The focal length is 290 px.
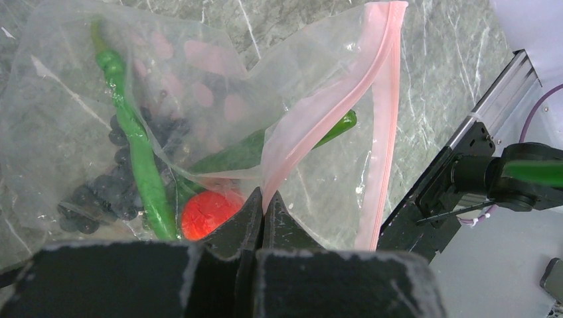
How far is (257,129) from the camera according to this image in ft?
1.110

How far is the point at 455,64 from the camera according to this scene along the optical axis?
47.9cm

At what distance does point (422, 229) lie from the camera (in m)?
0.463

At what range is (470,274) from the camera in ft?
1.705

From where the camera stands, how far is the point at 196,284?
36 millimetres

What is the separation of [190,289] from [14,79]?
13.12 inches

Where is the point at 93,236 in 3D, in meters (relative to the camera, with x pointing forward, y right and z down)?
(0.281, -0.185, 0.075)

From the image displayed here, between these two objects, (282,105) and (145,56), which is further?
(282,105)

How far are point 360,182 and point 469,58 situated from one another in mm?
307

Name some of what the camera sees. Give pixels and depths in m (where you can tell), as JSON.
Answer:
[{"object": "red tomato", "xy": [206, 213], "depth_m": 0.242}, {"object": "pink zipper", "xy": [382, 132]}, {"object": "knobbly green chili", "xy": [136, 152], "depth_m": 0.286}, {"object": "smooth green cucumber", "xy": [334, 132]}, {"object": "zip-top bag", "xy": [60, 99], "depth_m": 0.271}]

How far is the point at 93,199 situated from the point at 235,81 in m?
0.194

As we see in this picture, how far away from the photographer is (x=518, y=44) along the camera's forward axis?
0.547 metres

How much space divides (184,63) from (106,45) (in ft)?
0.246

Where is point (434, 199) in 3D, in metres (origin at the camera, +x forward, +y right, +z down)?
(0.460, 0.248, 0.063)

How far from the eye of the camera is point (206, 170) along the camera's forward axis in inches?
12.10

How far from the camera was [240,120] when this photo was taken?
1.095 ft

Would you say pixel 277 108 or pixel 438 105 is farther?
pixel 438 105

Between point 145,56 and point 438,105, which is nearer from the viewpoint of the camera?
point 145,56
